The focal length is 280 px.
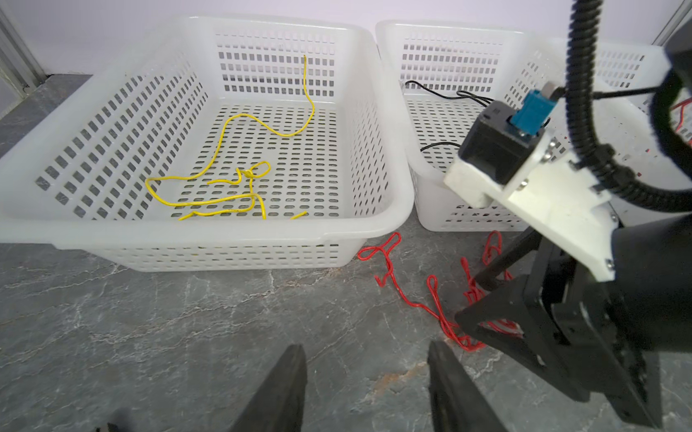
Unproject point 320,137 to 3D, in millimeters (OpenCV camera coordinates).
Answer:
(-34, -102, 382)

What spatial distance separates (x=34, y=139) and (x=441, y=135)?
16.24 inches

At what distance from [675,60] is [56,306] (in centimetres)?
39.0

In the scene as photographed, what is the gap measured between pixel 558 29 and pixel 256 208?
65.2cm

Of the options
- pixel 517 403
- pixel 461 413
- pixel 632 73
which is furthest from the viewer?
pixel 632 73

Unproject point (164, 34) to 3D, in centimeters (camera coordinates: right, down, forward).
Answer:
(-21.2, -20.0, 33.1)

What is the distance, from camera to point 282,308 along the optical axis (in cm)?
24.7

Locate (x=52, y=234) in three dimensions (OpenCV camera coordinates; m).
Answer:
(-0.154, 0.009, 0.157)

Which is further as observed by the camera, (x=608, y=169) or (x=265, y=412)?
(x=608, y=169)

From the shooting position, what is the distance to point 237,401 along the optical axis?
206mm

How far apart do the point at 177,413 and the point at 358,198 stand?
0.668 ft

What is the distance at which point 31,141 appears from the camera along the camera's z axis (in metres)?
0.20

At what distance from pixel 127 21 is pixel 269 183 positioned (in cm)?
37.5

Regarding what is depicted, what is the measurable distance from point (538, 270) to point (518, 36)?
43.6cm

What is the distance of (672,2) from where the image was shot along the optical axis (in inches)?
19.45

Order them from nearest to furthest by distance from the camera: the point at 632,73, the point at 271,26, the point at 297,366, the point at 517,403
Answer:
the point at 297,366
the point at 517,403
the point at 271,26
the point at 632,73

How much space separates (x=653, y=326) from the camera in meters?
0.11

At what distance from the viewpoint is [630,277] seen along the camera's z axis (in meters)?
0.12

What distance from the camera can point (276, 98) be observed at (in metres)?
0.42

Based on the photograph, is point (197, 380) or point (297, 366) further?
point (197, 380)

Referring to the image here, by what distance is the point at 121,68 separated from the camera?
273 millimetres

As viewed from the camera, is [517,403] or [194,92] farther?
[194,92]

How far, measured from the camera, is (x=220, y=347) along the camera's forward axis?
0.23 meters
